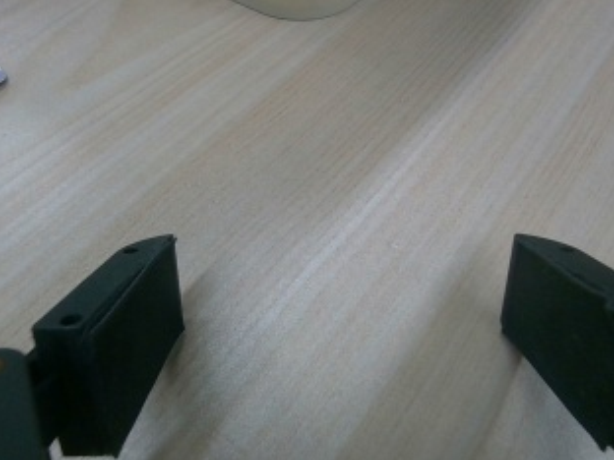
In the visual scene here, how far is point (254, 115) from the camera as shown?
5.36 inches

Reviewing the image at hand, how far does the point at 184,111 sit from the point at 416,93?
76 mm

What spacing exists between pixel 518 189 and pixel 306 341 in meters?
0.076

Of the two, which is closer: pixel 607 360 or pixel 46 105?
pixel 607 360

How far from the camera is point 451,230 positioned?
0.116 metres

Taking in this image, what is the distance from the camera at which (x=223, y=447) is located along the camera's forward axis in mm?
90

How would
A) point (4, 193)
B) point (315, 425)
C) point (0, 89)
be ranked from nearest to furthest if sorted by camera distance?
point (315, 425), point (4, 193), point (0, 89)

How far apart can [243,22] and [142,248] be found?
0.112m

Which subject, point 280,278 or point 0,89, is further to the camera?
point 0,89

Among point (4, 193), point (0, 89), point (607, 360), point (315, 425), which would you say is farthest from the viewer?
point (0, 89)

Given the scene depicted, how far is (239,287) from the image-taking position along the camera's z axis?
108 millimetres

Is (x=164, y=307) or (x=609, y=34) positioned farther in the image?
(x=609, y=34)

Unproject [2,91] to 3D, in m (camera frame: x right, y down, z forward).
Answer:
(-0.100, -0.046, 0.141)

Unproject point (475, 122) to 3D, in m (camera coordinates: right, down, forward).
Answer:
(0.054, -0.034, 0.135)

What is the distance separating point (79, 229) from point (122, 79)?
5.8 centimetres

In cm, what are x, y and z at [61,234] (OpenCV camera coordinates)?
(-6.6, 0.1, 11.4)

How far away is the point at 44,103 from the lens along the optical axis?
0.454ft

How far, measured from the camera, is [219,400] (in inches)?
3.72

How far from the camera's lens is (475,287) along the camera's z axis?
0.354 ft

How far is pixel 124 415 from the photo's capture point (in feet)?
0.226

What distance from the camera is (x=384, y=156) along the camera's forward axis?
0.129 metres

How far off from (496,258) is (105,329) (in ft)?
0.309

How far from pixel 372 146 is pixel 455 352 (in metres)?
0.064
